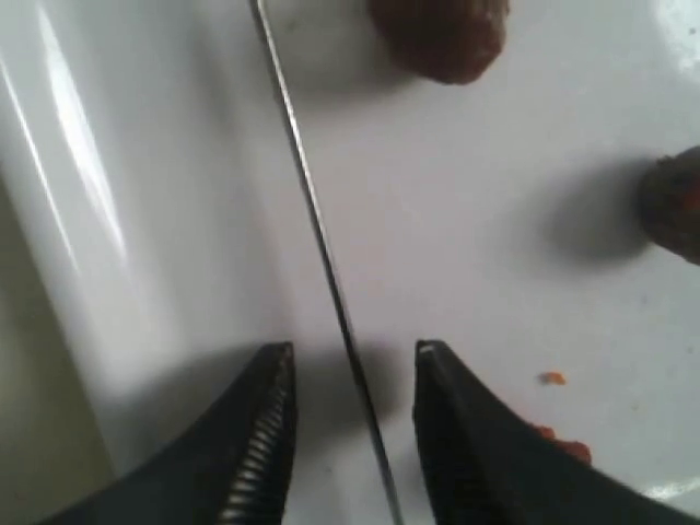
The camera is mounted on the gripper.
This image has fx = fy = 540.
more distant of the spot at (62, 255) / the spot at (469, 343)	the spot at (469, 343)
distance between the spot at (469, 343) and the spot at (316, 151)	5.8 cm
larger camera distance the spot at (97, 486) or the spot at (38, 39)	the spot at (97, 486)
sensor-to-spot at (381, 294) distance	12.0 cm
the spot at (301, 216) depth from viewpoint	11.3 cm
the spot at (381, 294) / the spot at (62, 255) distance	6.4 cm
